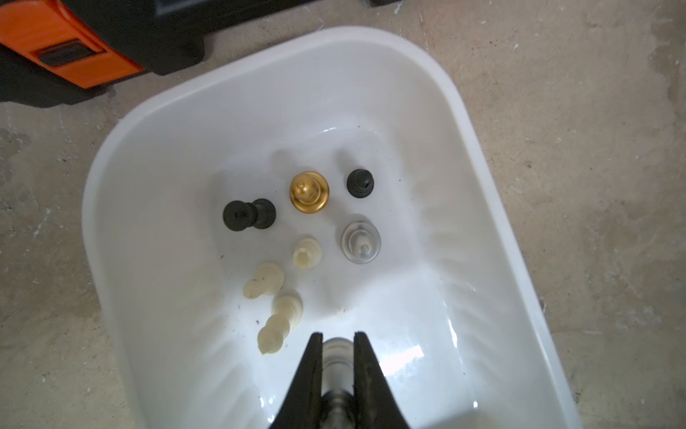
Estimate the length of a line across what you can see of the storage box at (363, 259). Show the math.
Real size ≈ 16.3 cm
Opposite edges: (114, 347), (504, 210)
Size in the image = sqrt((504 - 114)^2 + (347 - 210)^2) = 413 px
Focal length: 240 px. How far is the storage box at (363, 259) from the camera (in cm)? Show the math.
Depth = focal length * real size / size in the image = 240 * 16.3 / 413 = 9.5 cm
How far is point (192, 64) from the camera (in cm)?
15.8
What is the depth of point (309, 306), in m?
0.16
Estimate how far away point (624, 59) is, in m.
0.16
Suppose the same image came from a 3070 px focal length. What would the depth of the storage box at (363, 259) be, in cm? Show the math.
Depth = focal length * real size / size in the image = 3070 * 16.3 / 413 = 121.2 cm
